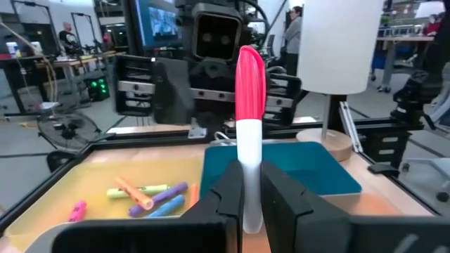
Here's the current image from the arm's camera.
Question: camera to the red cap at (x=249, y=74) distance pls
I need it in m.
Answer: 0.100 m

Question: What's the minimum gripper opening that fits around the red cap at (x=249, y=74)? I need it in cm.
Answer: 1.4 cm

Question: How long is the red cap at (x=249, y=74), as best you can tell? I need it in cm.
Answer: 3.4 cm

